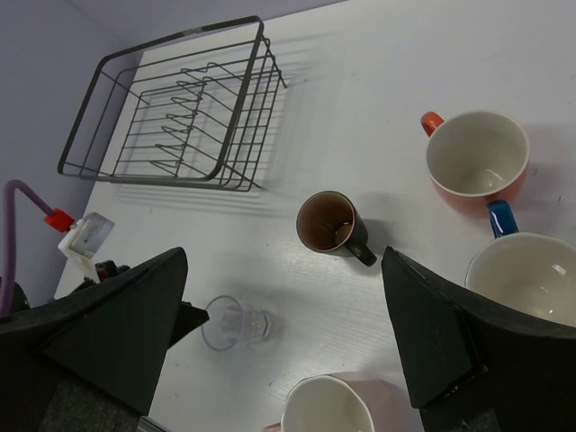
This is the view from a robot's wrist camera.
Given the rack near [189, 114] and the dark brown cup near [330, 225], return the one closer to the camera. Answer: It looks like the dark brown cup is nearer.
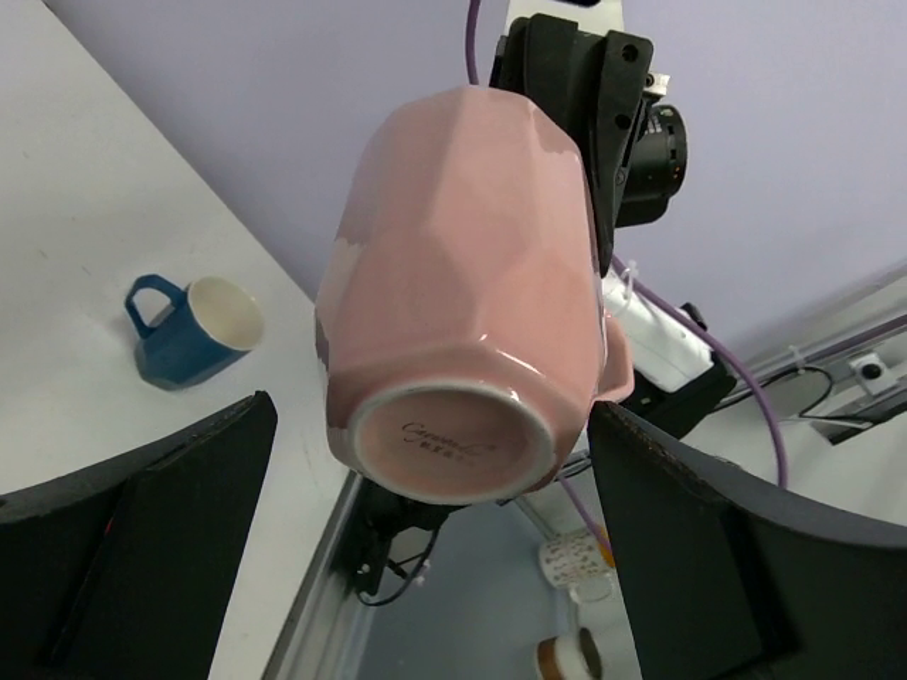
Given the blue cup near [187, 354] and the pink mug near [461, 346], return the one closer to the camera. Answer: It looks like the pink mug is nearer.
